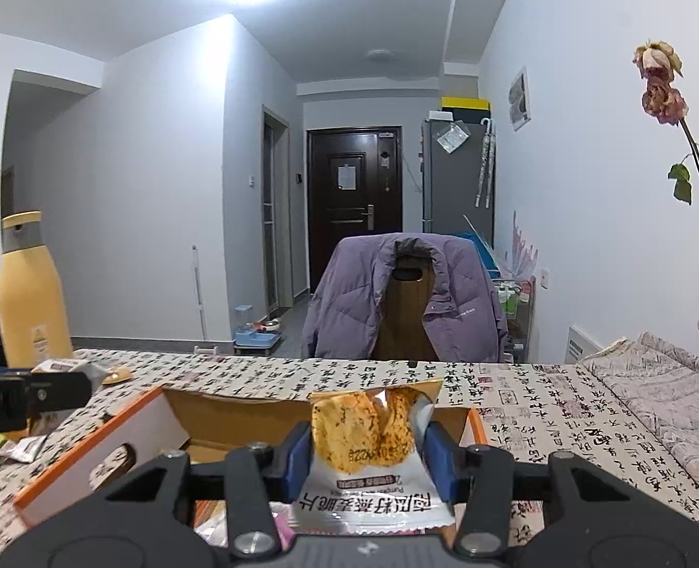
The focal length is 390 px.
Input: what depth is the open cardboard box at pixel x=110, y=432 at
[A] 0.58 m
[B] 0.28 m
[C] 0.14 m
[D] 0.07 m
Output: B
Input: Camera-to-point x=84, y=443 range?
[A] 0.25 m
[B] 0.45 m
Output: A
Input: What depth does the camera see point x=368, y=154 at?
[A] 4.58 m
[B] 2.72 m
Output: A
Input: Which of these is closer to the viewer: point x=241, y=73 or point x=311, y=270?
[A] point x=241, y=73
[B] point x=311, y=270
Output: A
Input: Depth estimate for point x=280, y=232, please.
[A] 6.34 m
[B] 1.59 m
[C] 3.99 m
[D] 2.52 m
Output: C
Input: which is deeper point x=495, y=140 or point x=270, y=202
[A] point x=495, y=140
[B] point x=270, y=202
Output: B
